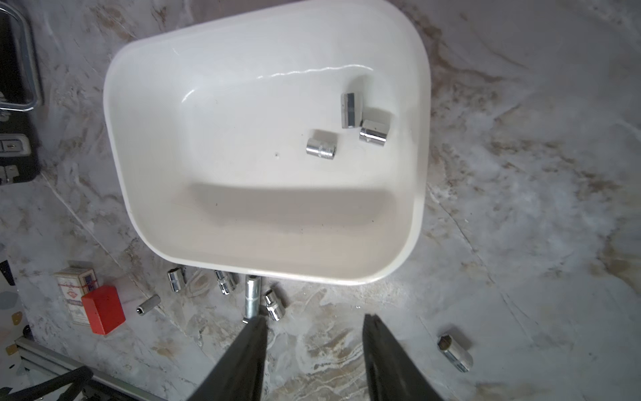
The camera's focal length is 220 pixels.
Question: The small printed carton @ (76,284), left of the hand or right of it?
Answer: left

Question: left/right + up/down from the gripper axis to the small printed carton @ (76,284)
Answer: 36.8 cm left / 17.3 cm down

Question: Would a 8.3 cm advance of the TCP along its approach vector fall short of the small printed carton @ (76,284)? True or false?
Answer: true

